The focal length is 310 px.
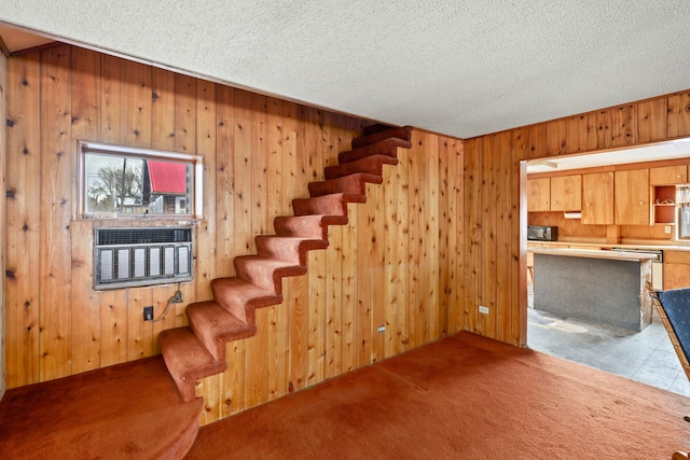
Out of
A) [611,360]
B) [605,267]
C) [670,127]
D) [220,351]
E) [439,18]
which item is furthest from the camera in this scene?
[605,267]

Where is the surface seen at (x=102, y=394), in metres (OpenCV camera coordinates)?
(-1.58, 1.08, 2.04)

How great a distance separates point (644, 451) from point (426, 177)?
2715 millimetres

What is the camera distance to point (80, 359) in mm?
2307

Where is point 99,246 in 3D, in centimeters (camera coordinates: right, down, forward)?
(-184, 12, 235)

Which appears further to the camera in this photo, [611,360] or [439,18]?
[611,360]

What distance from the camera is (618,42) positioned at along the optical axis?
172cm

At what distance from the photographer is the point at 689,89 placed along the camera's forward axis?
2.38 metres

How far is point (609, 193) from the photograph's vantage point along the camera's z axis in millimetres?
6066

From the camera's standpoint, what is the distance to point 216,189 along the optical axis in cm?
283

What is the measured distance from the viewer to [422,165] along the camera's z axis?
3.52 m

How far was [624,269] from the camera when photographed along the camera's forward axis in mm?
4082

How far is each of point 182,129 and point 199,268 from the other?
3.98 ft

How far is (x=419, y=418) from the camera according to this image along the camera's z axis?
2.25m

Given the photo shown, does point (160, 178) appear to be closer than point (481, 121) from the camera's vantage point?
Yes

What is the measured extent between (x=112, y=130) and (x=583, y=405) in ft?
13.6

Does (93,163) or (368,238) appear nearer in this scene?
(93,163)

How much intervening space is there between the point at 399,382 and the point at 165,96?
3157 mm

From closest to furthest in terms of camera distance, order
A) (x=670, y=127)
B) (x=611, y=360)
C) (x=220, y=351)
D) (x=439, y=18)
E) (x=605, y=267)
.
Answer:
1. (x=439, y=18)
2. (x=220, y=351)
3. (x=670, y=127)
4. (x=611, y=360)
5. (x=605, y=267)

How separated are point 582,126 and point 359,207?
2.25 m

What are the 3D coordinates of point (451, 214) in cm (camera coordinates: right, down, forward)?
(132, -19, 390)

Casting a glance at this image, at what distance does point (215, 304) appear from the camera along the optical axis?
2729 millimetres

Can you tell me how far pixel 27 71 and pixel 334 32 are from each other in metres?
2.18
